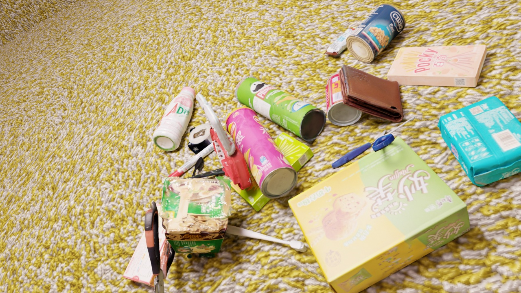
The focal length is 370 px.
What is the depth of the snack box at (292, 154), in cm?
73.1
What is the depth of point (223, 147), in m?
0.708
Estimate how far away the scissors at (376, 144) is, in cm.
60.8
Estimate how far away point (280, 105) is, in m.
0.772
